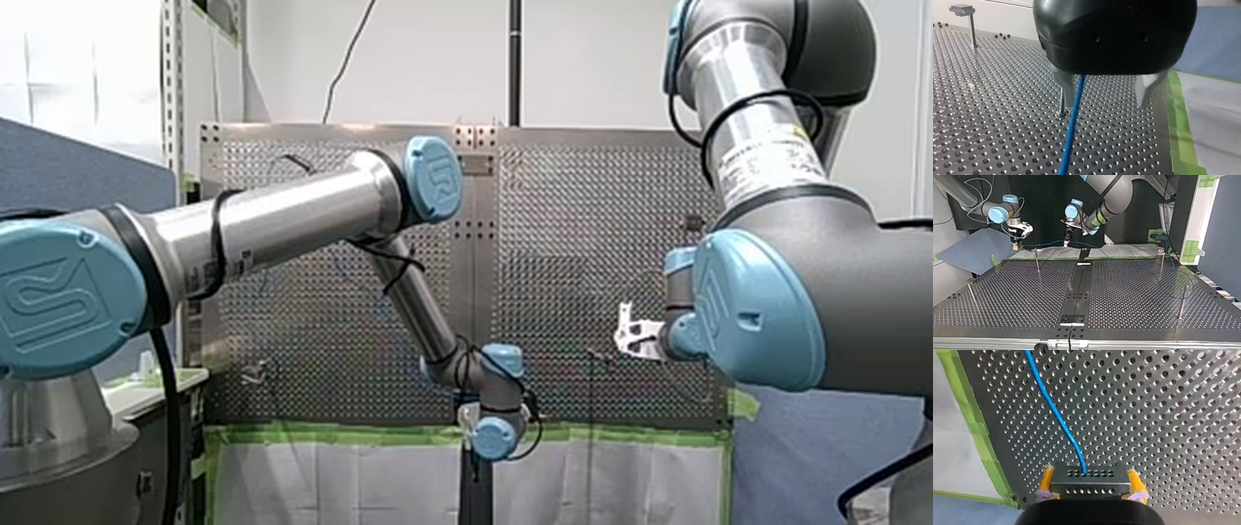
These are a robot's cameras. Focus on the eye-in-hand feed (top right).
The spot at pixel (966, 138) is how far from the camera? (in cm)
about 33.3 cm
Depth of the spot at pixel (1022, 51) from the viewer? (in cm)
about 67.5 cm
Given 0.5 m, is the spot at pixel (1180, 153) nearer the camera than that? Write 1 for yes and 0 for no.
1
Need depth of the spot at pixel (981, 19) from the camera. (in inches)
about 48.8 in
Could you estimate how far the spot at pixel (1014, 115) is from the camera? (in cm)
about 39.4 cm
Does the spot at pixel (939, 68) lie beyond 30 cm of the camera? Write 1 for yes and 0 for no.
1
